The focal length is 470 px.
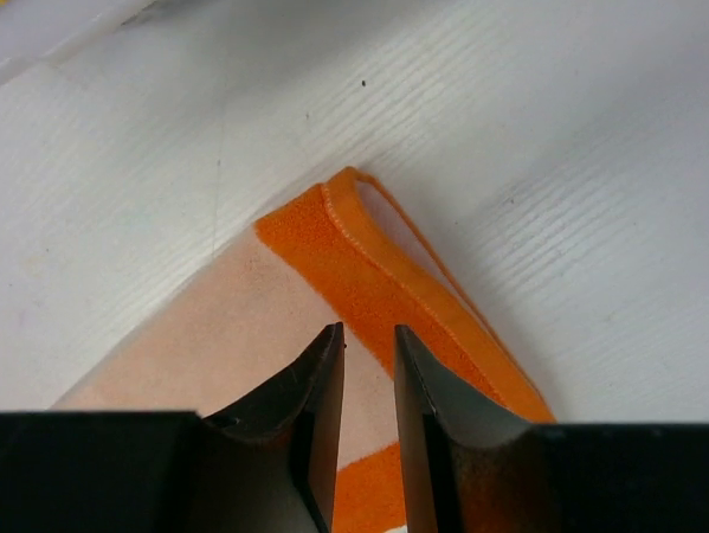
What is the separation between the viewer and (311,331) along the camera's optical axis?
9.22 inches

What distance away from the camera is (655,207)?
19.1 centimetres

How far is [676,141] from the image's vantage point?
0.183 metres

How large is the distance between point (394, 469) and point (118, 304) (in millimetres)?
171

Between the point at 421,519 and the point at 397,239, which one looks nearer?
the point at 421,519

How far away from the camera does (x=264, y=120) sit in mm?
210

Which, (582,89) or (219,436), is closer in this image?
(219,436)

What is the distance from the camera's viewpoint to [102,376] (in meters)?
0.265

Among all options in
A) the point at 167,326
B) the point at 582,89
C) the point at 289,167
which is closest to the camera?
the point at 582,89

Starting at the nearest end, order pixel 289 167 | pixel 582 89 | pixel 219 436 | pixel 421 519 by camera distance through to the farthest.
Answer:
pixel 219 436 → pixel 421 519 → pixel 582 89 → pixel 289 167

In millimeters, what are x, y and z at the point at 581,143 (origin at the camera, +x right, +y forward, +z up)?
(94, 190, 51)

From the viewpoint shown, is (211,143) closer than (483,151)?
No

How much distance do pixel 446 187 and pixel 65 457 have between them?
0.188m

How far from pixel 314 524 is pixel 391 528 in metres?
0.205

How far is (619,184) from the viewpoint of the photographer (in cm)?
19.1

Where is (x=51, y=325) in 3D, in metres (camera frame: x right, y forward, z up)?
(-0.168, 0.262, -0.033)

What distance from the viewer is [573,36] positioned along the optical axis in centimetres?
18.0

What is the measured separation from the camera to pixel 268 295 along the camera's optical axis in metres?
0.233

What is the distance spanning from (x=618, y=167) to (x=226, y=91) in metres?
0.172

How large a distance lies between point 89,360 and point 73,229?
2.97 inches

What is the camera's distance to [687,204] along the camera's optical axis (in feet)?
0.617

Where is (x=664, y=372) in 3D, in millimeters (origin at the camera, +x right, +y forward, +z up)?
(144, 208, -49)

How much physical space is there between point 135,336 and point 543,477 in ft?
0.852
